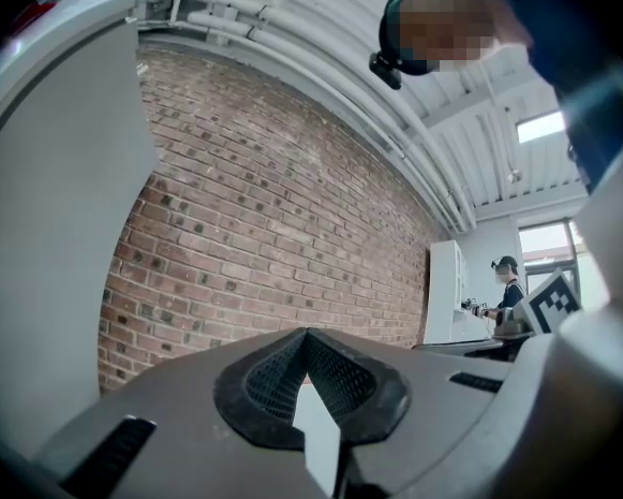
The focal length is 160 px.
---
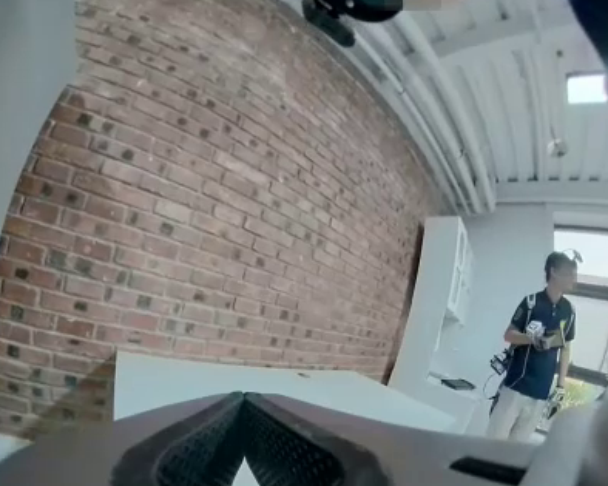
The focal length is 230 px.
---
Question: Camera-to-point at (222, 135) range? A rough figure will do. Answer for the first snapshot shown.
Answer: 602 millimeters

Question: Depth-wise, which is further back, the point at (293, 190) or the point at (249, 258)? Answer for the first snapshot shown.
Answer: the point at (293, 190)

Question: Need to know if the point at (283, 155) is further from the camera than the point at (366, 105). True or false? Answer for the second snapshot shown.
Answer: false

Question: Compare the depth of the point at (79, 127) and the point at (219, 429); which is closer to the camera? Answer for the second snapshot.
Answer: the point at (219, 429)

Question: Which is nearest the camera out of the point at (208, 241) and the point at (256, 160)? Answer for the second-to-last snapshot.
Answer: the point at (208, 241)

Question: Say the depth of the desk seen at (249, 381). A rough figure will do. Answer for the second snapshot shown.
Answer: 645 millimeters

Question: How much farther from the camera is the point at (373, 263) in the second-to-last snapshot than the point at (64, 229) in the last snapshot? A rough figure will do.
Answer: 604 millimeters

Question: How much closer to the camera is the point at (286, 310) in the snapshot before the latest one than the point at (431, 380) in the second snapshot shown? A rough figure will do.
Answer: 765 millimeters

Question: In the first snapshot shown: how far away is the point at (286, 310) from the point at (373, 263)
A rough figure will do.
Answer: 641 millimeters

